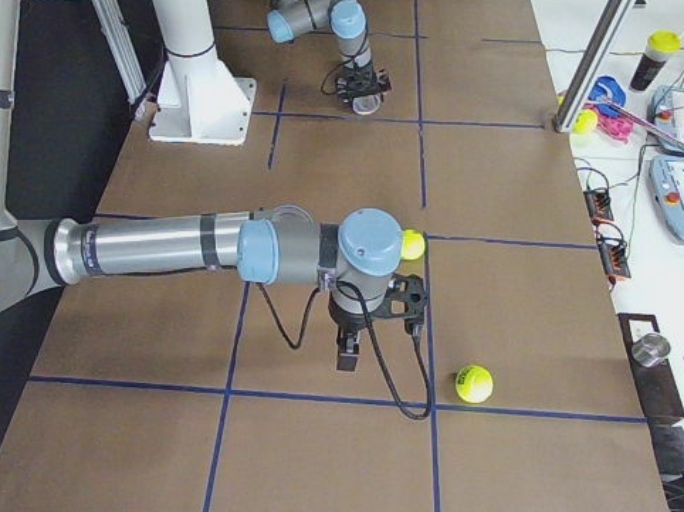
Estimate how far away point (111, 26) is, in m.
1.255
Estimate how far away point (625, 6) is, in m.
1.125
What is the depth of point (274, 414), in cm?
99.5
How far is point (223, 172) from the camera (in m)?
1.354
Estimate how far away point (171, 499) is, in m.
0.913
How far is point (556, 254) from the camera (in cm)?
121.0
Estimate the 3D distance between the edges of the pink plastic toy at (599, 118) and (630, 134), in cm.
10.3
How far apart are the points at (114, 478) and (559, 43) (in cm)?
188.4
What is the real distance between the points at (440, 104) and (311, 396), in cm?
92.2
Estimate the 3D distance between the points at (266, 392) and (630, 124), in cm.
135.3
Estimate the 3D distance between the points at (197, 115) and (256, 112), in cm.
16.6
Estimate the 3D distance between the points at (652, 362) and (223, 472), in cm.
88.5
